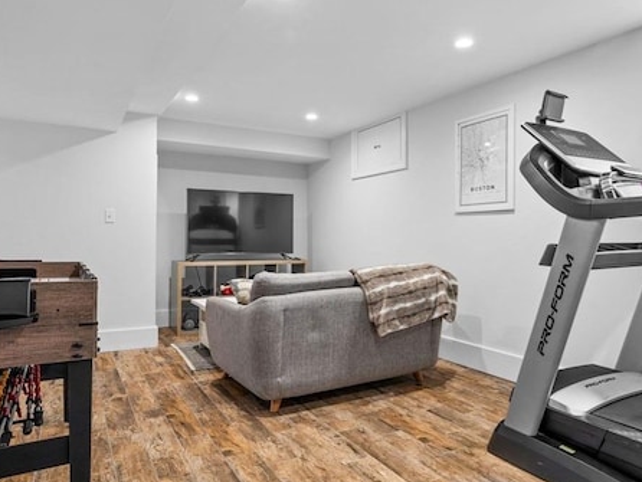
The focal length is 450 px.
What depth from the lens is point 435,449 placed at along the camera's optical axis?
223 centimetres

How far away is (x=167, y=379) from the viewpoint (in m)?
3.28

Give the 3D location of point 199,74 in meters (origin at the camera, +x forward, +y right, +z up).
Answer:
(3.54, -0.95, 1.31)

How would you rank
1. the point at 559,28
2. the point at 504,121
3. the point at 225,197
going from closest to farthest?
1. the point at 559,28
2. the point at 504,121
3. the point at 225,197

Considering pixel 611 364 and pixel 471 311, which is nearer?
pixel 611 364

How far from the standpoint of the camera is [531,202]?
3.25 metres

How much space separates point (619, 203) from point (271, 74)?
8.55 feet

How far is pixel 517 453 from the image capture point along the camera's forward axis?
206cm

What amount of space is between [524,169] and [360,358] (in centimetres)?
151

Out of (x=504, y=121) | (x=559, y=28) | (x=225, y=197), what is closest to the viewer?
(x=559, y=28)

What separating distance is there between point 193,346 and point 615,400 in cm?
337

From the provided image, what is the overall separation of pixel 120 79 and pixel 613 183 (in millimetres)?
2683

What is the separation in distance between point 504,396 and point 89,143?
3930 millimetres

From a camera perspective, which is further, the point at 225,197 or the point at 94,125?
the point at 225,197

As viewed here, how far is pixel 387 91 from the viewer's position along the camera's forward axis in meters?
3.89

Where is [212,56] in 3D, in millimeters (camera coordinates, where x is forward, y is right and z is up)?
(3202, -771, 1311)

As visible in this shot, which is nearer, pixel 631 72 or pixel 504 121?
pixel 631 72

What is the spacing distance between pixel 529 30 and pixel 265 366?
2.55 m

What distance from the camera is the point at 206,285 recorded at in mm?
5517

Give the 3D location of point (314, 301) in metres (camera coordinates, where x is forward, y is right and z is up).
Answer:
(2.66, -0.04, -0.36)

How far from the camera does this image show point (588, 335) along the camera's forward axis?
2.91 m

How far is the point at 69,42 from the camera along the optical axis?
212 cm

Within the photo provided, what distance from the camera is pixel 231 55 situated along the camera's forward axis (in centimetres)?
319
